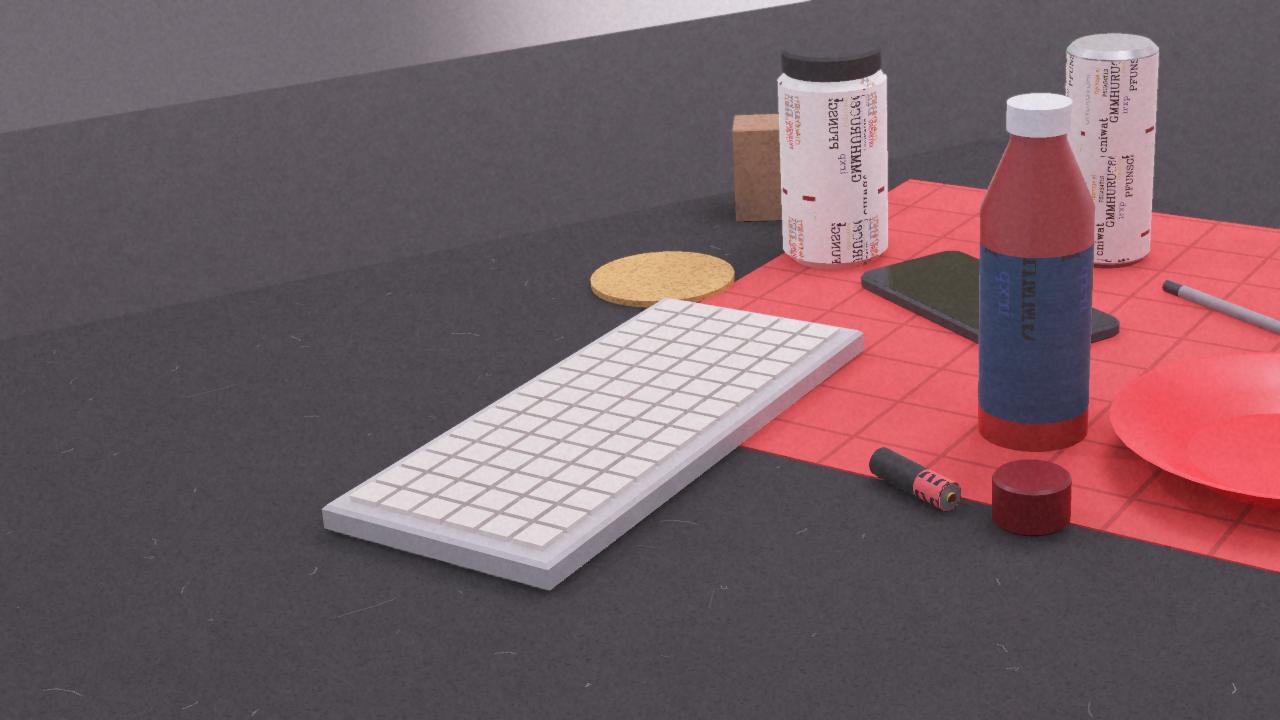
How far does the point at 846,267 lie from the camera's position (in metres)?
1.180

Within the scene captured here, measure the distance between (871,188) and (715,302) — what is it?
4.78 inches

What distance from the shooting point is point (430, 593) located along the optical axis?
83.2 cm

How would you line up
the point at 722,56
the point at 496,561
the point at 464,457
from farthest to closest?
the point at 722,56 > the point at 464,457 > the point at 496,561

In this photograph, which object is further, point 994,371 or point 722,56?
point 722,56

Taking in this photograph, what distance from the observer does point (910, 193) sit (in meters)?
1.313

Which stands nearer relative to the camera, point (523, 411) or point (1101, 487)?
point (1101, 487)

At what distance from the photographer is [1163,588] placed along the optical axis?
0.798 meters

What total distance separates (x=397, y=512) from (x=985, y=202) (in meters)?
0.313

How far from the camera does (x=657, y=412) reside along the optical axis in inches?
37.53

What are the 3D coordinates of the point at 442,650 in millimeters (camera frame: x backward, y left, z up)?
(-787, 82, -120)

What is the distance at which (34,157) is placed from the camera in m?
4.943

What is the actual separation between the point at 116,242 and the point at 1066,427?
360.2 cm

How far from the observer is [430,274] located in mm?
1219

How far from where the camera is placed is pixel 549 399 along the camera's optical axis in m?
0.978

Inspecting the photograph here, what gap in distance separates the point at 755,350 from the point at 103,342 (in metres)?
0.403

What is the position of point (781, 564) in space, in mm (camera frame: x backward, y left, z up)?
(-837, -62, -90)

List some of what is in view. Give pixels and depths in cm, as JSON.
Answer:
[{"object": "battery", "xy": [915, 479], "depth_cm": 87.9}, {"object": "can", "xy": [1115, 138], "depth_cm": 111.8}]
